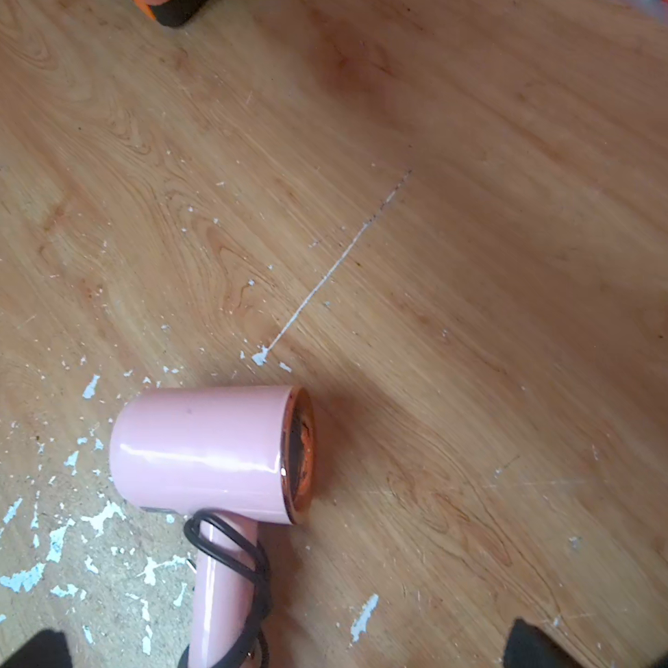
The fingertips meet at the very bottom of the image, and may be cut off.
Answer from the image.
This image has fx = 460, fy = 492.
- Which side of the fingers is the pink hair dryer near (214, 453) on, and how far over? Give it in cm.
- left 4.2cm
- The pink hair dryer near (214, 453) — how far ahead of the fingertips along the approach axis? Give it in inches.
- approx. 5.8in
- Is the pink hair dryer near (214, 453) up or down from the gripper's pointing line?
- down
